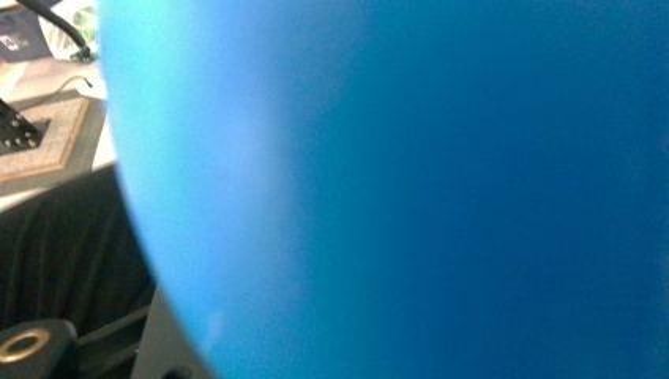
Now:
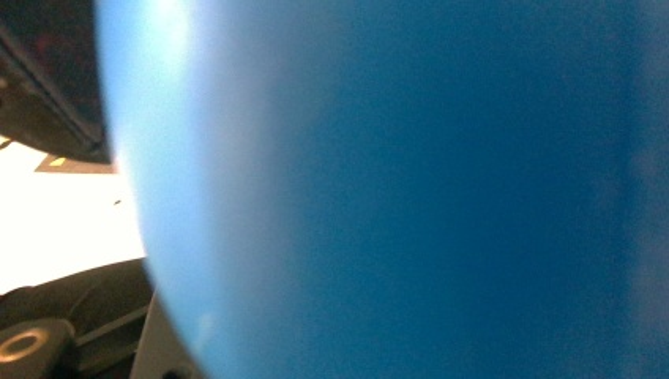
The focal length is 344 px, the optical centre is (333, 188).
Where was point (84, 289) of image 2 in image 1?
[34, 207]
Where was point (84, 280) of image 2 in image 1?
[30, 201]
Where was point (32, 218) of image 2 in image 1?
out of view
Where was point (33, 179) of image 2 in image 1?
out of view
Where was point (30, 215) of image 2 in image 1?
out of view
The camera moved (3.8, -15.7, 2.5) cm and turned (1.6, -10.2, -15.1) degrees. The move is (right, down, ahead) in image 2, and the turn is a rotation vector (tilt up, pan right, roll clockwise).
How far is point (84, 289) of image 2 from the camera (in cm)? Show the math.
In image 1: (34, 207)
Lens distortion: small
Corrected for the turn = (34, 207) rotated by (-1.6, 10.2, 15.1) degrees = (131, 152)
Disparity in y = 152 - 289 = -137 px
Pixels from centre = 152 - 188 = -36 px
Depth = (focal length · move down - pixels from centre · move ahead) / disparity = (344 · (-15.7) - (-36) · 2.5) / (-137) = (-5400.8 - (-90)) / (-137) = -5310.8 / (-137) = 38.8 cm
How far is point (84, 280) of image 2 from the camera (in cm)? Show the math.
In image 1: (30, 201)
Lens distortion: small
Corrected for the turn = (30, 201) rotated by (-1.6, 10.2, 15.1) degrees = (129, 146)
Disparity in y = 146 - 280 = -134 px
Pixels from centre = 146 - 188 = -42 px
Depth = (focal length · move down - pixels from centre · move ahead) / disparity = (344 · (-15.7) - (-42) · 2.5) / (-134) = (-5400.8 - (-105)) / (-134) = -5295.8 / (-134) = 39.5 cm
